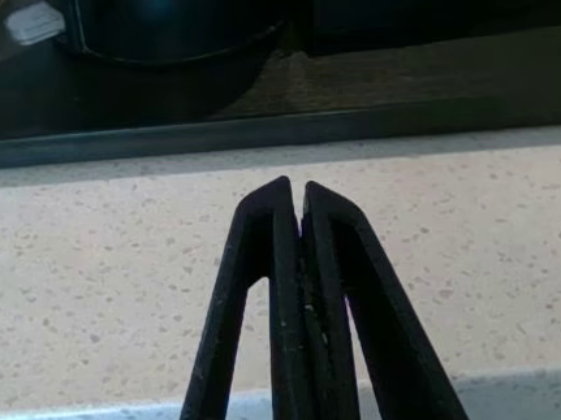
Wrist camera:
Input: distance camera the point at x=367, y=60
Output: 0.433 m
Input: Compared with the point at x=185, y=122, is the point at x=59, y=303 closer to the camera?
Output: yes
Input: Find the depth of the point at x=120, y=259.
Output: 0.331 m
Input: I want to know how far the point at x=103, y=51 is from the camera.
Output: 0.435 m
Input: i need the depth for the point at x=136, y=207
Output: 0.356 m
Input: How far from the point at x=367, y=60 is the point at x=120, y=259?
Output: 0.174 m
Input: Find the distance between the point at x=531, y=174 and the camera.
Output: 0.358 m
